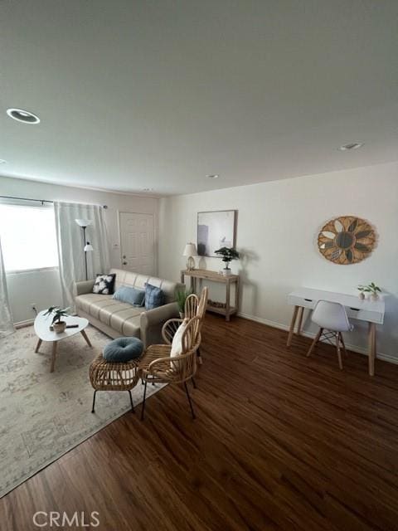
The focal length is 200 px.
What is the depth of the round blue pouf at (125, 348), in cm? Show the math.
Edges: (102, 351), (143, 349)
True size ~ 38.0 cm
Size in the image = sqrt((143 - 102)**2 + (351 - 349)**2) = 41 px
Distance from the camera = focal length * true size / size in the image = 200 * 38.0 / 41 = 185.4 cm
